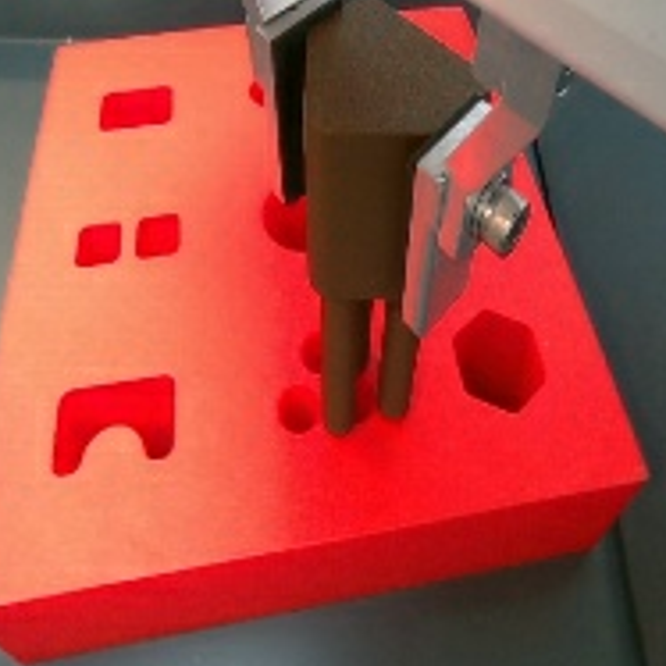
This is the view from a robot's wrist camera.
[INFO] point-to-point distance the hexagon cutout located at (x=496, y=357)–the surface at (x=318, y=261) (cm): 11.9
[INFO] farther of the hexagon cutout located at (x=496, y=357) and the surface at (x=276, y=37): hexagon cutout located at (x=496, y=357)
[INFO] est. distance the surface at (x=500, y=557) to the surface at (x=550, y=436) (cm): 4.4
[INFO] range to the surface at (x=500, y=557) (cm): 21.5
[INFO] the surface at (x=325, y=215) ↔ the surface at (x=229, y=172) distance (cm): 13.8
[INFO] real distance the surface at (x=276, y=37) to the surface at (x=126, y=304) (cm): 11.8
